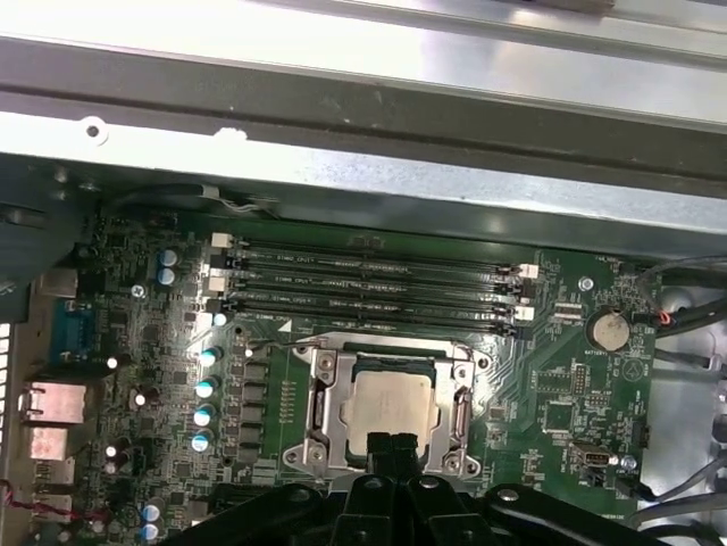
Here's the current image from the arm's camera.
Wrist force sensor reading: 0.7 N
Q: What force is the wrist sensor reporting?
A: 0.7 N
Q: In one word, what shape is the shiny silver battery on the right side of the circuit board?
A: Round
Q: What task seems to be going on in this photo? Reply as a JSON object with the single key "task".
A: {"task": "working on the processor of a computer motherboard"}
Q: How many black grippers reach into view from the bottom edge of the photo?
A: One gripper
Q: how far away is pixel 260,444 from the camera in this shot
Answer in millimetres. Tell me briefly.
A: 225 mm from the camera.
